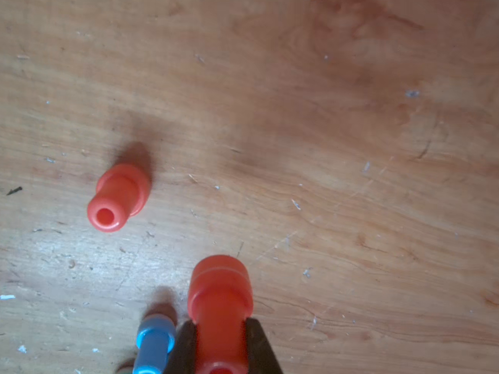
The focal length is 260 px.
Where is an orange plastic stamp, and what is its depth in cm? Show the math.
Position in the image: (123, 185)
Endpoints: (91, 223), (143, 171)
Span in the image = √((143 - 91)² + (223 - 171)²) = 74 px
Actual span ≈ 3.7 cm
Depth = focal length × actual span / span in the image = 260 × 3.7 / 74 = 13.0 cm
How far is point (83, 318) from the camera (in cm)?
17.8
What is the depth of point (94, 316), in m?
0.179
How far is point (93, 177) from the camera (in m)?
0.148
